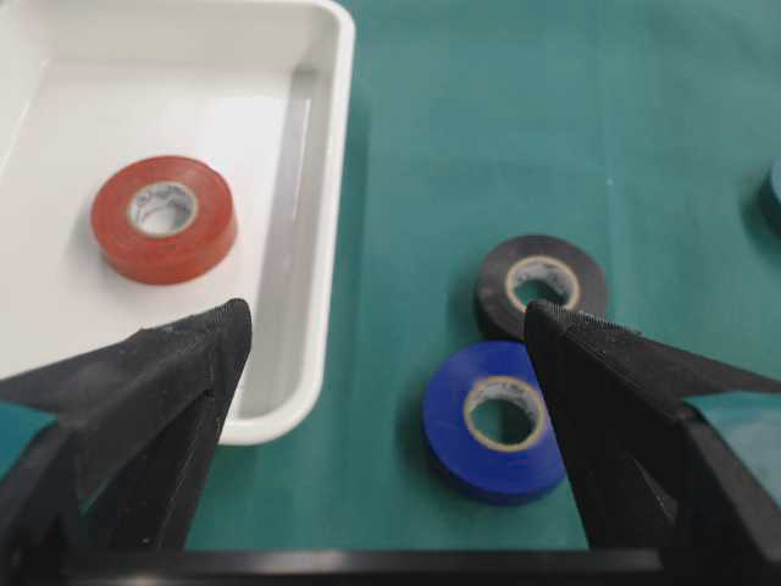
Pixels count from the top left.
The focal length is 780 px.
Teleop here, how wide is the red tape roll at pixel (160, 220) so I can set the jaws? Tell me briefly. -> Something like 7 cm.
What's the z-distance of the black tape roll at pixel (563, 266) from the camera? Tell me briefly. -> 41 cm or so.
